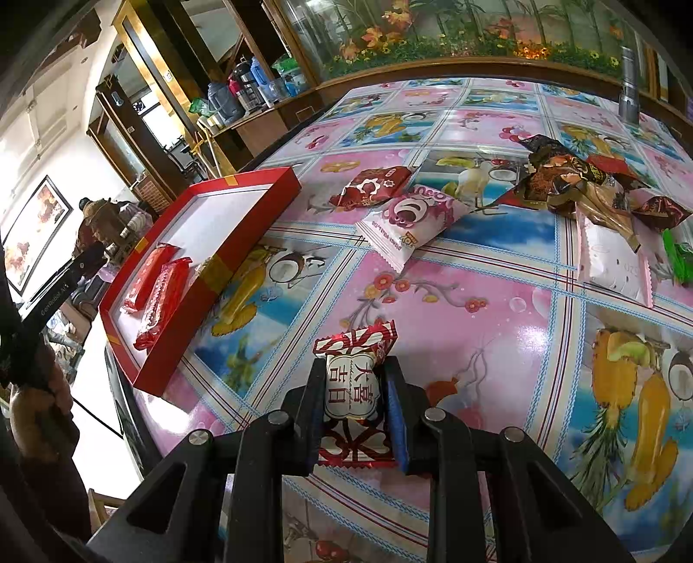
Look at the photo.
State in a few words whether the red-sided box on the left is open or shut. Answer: Open at the top
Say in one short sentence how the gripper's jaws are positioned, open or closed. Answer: The jaws are partly closed, with a wrapped snack between them.
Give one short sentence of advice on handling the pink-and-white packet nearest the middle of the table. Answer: Grip it gently so the wrapper doesn't tear and the contents aren't crushed.
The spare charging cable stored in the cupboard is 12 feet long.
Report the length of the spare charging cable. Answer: 12 feet
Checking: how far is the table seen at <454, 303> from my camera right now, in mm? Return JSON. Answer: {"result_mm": 137}
